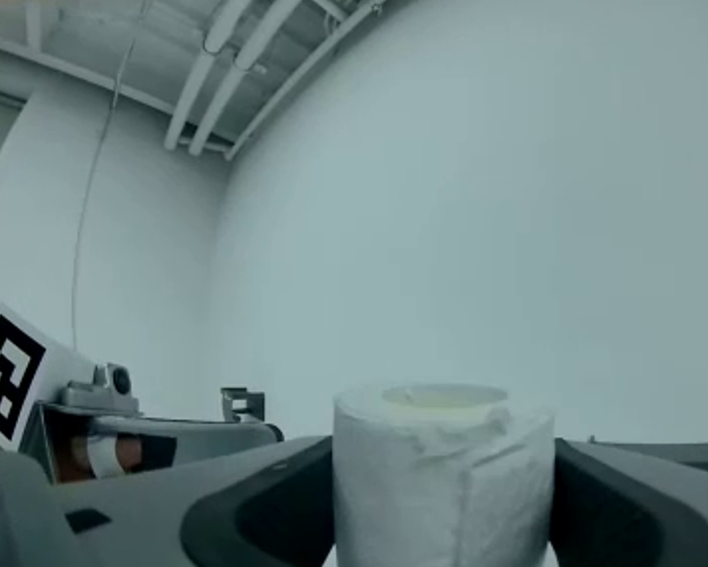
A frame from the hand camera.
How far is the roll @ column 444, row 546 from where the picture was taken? Approximately 6.1 cm
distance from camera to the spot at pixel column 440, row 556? Approximately 6.1 cm
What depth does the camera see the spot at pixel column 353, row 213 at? Approximately 80.4 cm
